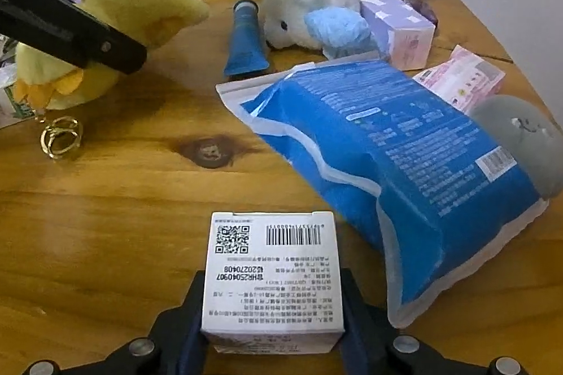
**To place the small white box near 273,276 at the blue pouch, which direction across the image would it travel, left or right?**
Right.

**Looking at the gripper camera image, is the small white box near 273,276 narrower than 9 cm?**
Yep.

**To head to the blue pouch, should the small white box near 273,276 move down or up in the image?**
Up.

